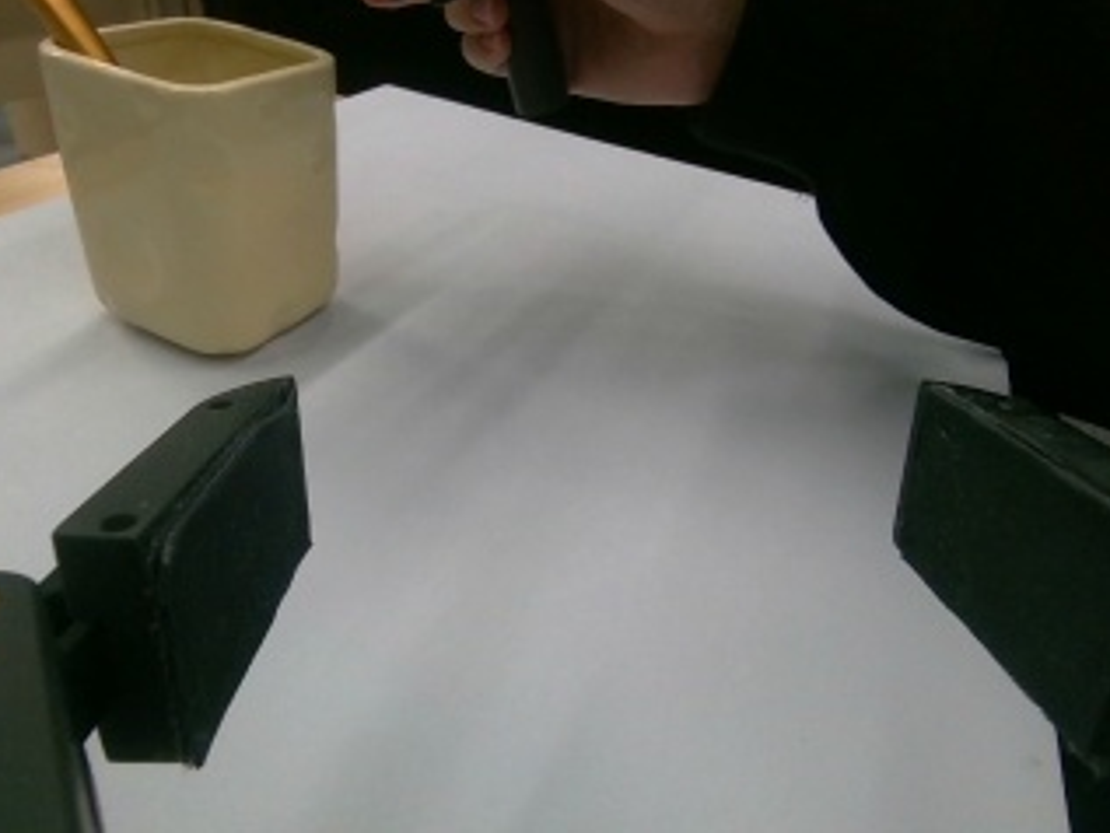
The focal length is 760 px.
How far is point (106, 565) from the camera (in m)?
0.064
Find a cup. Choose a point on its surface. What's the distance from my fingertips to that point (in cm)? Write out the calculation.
Where the fingertips would meet: pixel (593, 426), depth ≈ 11.2 cm
Cup: pixel (194, 124), depth ≈ 25.2 cm
Ahead = object depth − fingertip depth = 25.2 − 11.2 = 14.0 cm
Right of the fingertips ≈ -12.0 cm
Down from the fingertips ≈ -9.8 cm
Straight-line distance = √(ahead² + right² + down²) = √(14.0² + (-12.0)² + (-9.8)²) = 20.9 cm
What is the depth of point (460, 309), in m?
0.372
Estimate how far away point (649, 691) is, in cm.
21.9
